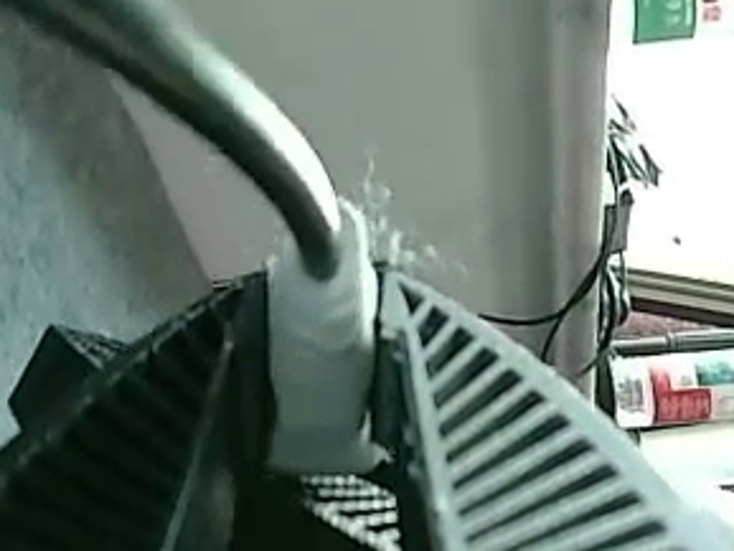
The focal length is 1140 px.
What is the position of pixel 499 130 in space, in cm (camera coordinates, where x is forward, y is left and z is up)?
(68.8, -8.0, 8.7)

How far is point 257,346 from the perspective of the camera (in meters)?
0.12

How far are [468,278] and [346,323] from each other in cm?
73.6

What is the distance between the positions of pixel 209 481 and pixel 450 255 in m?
0.72

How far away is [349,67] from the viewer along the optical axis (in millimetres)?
633

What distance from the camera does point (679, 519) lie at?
0.09 m

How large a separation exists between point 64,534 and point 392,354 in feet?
0.13

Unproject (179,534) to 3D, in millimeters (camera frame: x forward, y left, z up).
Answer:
(95, 15, -21)

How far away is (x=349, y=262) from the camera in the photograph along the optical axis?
12.0 cm

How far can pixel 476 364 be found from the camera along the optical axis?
11.5 centimetres

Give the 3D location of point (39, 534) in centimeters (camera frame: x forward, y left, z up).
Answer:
(9.2, 2.6, -2.0)

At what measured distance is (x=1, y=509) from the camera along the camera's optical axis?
0.09 meters

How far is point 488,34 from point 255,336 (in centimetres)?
50.5

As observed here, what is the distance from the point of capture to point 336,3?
0.59 m

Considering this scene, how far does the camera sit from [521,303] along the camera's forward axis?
0.89 m

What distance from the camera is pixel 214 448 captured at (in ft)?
0.36
